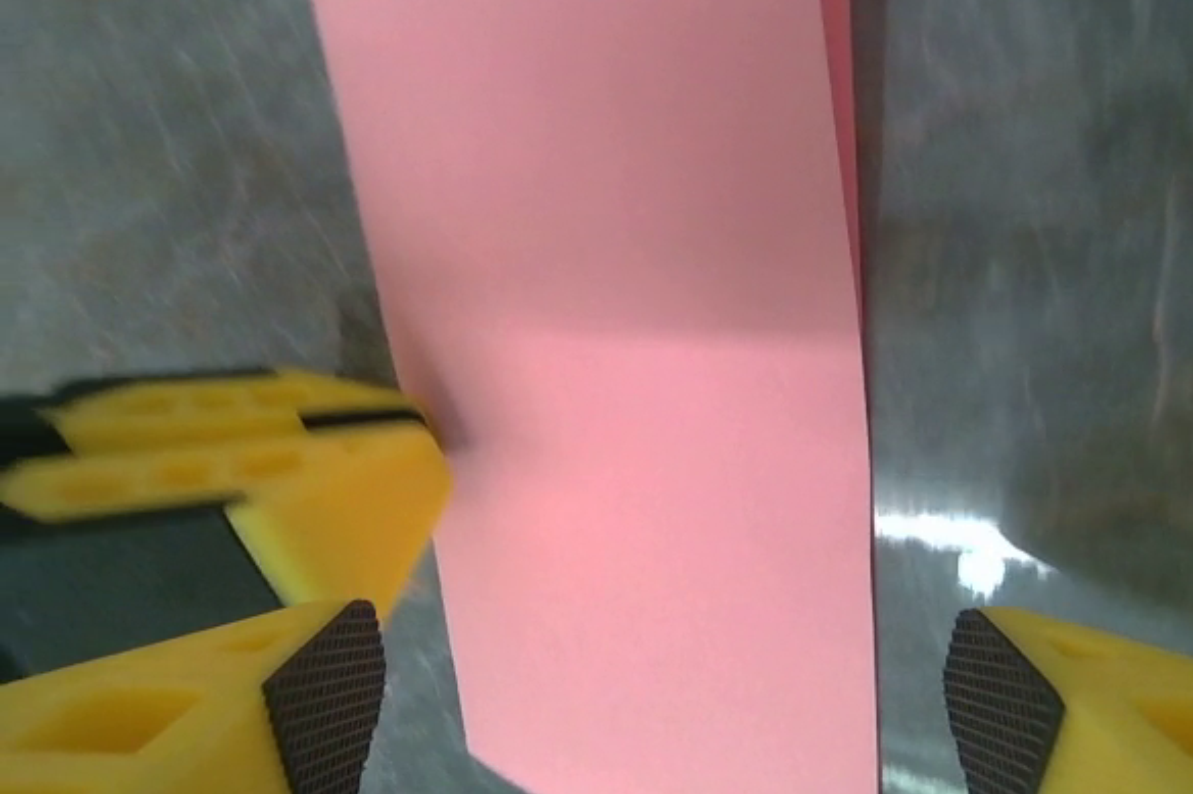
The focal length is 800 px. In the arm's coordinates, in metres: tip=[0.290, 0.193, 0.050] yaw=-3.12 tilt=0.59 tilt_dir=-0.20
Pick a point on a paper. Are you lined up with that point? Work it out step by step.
Paper: pixel (575, 43)
Where the gripper would land: (790, 507)
Gap right in the picture ≈ -0.038 m
Gap up in the picture ≈ 0.067 m
Picture right, in the arm's axes = (cos(yaw), sin(yaw)) = (cos(-3.12), sin(-3.12)) = (-1.000, -0.022)
Picture up, in the arm's axes = (-sin(yaw), cos(yaw)) = (0.022, -1.000)
Move = gap right · picture right + gap up · picture up = -0.038 · (-1.000, -0.022) + 0.067 · (0.022, -1.000) = (0.039, -0.066) m
New position = tip + move = (0.290, 0.193) + (0.039, -0.066) = (0.329, 0.127) m
Distance to move = √(0.039² + (-0.066)²) = 0.077 m
Lined up (within 0.02 m)? 0.077 ≥ 0.02, so no
